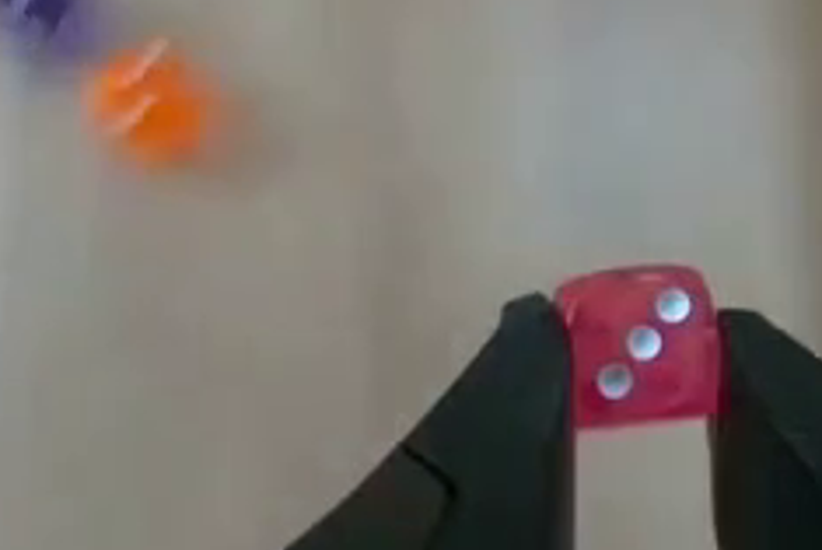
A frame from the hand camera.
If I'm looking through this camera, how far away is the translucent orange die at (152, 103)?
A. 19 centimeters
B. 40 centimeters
A
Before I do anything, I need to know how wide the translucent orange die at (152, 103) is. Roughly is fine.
2 centimeters
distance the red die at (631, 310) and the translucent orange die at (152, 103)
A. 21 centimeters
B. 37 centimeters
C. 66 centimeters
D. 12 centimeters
D
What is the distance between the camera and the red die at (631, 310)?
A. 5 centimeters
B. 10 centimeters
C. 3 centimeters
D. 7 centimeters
B
